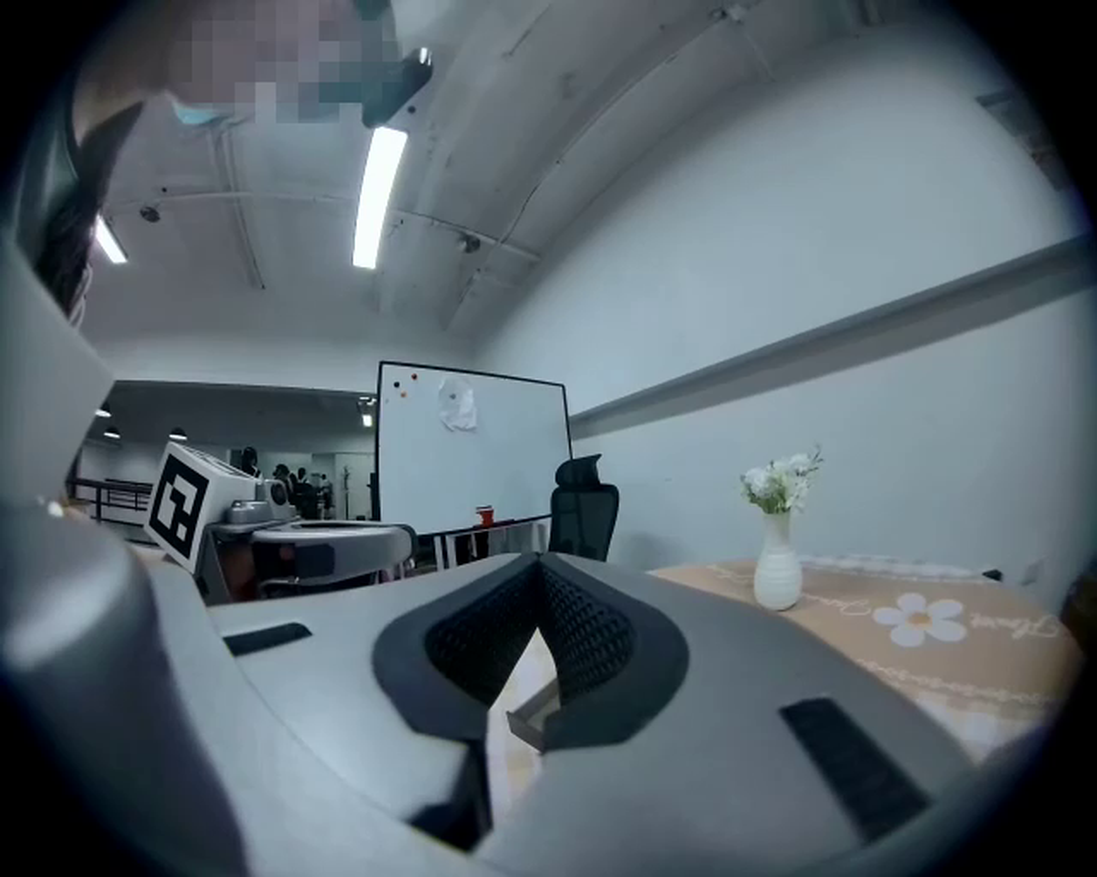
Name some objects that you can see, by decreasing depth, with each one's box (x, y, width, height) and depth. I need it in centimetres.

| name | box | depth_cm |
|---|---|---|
| whiteboard | [377, 361, 194, 173] | 123.6 |
| black office chair | [548, 454, 71, 108] | 120.7 |

